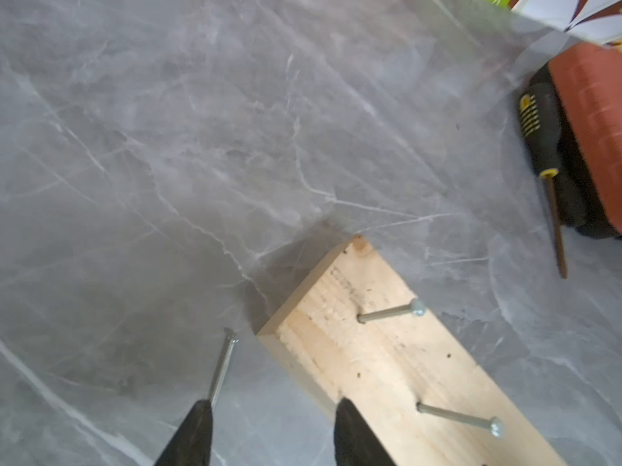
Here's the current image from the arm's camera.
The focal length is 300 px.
Which ways, and how much each, should the gripper shift so its fingertips land on the nail seen at 413,308?
A: 5.8 cm left, then 1.1 cm up, then 3.8 cm forward
B: 5.8 cm right, then 1.1 cm up, then 3.8 cm forward
B
The wooden block seen at 392,362: still ahead of the fingertips after they advance 3 cm in the direction they face?
A: Yes
B: No
A
From the wrist camera view, is the wooden block seen at 392,362 on the gripper's left side?
A: Yes
B: No
B
